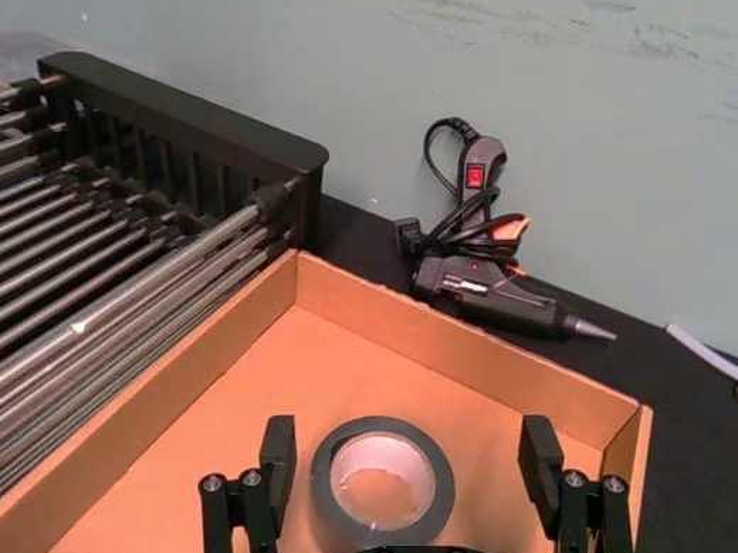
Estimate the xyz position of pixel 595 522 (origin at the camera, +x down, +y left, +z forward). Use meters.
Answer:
(0.066, -0.061, 0.148)

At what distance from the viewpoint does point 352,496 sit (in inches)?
9.74

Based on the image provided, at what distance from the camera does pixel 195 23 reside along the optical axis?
415 millimetres

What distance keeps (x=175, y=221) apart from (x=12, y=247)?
3.64 inches

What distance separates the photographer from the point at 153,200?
37.3cm

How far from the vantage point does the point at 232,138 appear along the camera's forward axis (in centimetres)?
30.8

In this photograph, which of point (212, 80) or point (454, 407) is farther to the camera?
point (212, 80)

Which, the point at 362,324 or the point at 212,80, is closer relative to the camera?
the point at 362,324

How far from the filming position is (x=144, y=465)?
0.249 m

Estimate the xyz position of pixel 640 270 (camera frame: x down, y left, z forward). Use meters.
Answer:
(-0.004, -0.168, 0.339)

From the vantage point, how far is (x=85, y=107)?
1.190ft

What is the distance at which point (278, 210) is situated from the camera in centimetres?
29.0

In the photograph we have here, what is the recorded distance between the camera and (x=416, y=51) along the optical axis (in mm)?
337

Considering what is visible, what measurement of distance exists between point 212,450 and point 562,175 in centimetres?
24.6

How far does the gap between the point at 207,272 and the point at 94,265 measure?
11.2 centimetres

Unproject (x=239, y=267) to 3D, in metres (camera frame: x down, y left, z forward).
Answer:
(-0.005, 0.066, 0.287)

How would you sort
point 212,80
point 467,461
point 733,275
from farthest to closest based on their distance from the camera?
point 212,80 → point 733,275 → point 467,461

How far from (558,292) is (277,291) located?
18.8 centimetres

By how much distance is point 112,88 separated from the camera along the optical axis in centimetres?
34.1

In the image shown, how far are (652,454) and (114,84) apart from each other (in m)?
0.374

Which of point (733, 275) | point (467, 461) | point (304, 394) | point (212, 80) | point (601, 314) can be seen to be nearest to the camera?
point (467, 461)

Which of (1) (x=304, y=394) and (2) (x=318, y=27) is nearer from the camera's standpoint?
(1) (x=304, y=394)

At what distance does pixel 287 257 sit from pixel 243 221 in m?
0.044
